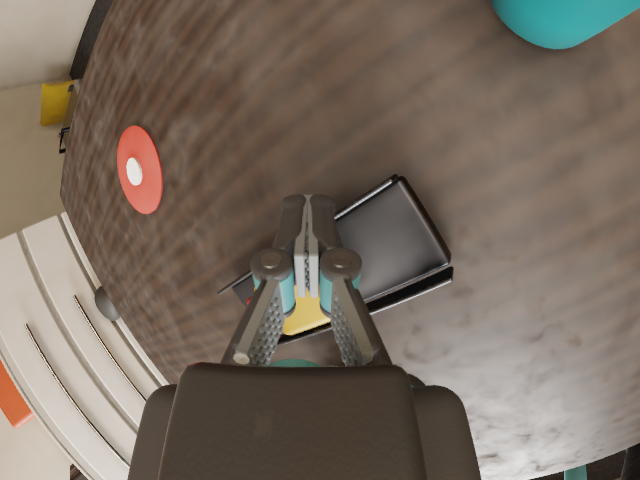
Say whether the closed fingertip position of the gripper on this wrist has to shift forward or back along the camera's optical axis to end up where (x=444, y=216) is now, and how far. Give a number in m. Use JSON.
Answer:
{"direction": "forward", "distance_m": 0.030}

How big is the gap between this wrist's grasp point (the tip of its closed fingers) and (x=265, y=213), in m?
0.10

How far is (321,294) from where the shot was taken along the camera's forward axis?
109mm

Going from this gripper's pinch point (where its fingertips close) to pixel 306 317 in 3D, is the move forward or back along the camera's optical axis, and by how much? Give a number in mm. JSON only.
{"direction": "forward", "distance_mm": 49}

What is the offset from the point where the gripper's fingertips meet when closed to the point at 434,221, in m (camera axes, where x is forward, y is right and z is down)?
(0.034, 0.076, -0.007)

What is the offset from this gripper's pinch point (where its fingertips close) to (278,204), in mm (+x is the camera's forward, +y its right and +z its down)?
(81, -25, -23)

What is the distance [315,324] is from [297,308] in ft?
0.05

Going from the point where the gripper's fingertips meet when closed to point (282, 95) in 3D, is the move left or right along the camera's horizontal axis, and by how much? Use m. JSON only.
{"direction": "left", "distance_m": 0.020}

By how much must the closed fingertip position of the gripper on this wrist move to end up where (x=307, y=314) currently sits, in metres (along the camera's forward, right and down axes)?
(0.048, -0.002, 0.052)

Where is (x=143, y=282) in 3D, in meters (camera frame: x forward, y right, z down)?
(0.375, -0.259, 0.062)

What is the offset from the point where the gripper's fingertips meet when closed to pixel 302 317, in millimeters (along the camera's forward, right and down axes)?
(51, -6, 55)

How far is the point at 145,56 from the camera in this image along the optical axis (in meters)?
0.22

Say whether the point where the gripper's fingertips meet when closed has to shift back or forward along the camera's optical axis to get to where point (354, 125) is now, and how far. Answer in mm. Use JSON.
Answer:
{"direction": "forward", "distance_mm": 34}

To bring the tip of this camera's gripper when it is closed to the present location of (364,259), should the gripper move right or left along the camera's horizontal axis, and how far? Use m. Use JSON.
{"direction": "right", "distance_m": 0.034}

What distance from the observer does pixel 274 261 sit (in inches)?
3.94

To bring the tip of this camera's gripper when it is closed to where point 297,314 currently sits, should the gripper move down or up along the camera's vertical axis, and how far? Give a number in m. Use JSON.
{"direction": "down", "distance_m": 0.053}

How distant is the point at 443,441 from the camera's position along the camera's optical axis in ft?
0.14

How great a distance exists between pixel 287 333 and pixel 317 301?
1.72 inches

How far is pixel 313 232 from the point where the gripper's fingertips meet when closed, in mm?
21
